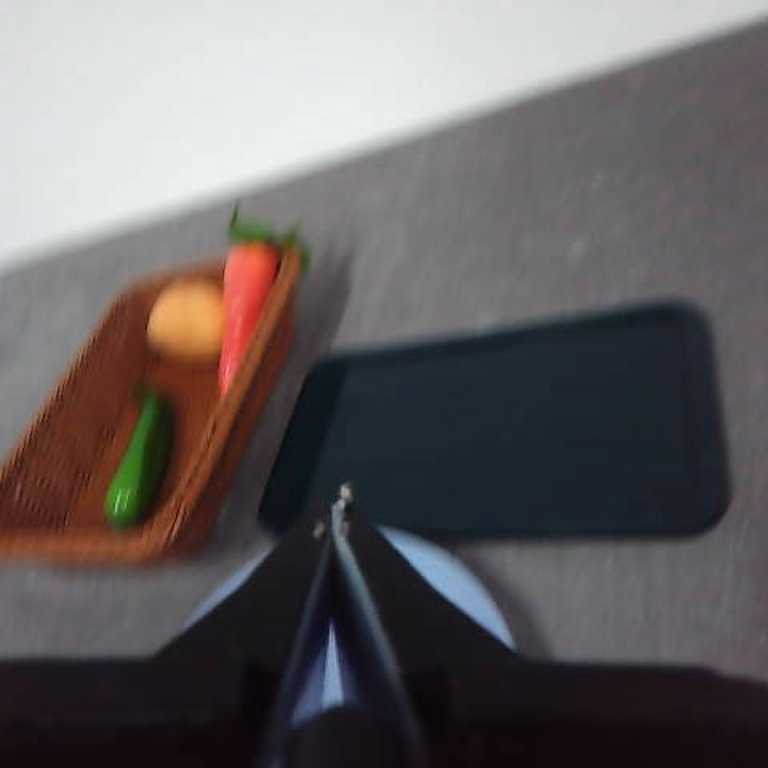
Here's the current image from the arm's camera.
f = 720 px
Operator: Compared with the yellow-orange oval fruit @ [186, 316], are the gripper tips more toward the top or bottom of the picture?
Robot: Bottom.
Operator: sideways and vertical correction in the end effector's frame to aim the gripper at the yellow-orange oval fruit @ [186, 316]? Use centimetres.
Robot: Left 11.2 cm / down 8.2 cm.
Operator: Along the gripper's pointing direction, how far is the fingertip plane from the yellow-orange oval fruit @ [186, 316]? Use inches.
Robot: 16.6 in.
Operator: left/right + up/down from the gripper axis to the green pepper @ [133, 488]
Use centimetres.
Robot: Left 13.1 cm / down 16.7 cm.
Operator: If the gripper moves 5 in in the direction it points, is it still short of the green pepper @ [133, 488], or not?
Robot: Yes.
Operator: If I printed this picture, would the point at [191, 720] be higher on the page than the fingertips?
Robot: No.
